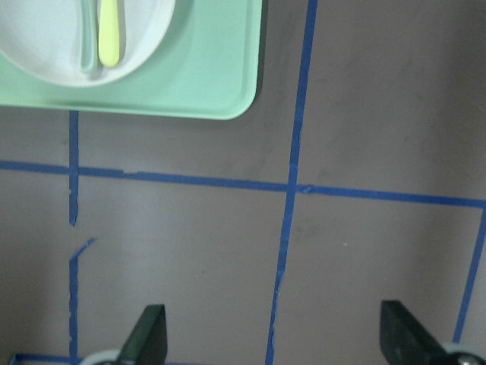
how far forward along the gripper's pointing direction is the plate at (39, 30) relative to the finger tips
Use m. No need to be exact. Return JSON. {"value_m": 0.21}
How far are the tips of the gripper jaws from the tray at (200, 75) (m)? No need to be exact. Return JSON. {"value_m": 0.28}
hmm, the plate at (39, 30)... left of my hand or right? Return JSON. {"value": "left"}
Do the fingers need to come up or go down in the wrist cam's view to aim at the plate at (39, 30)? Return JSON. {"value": "up"}
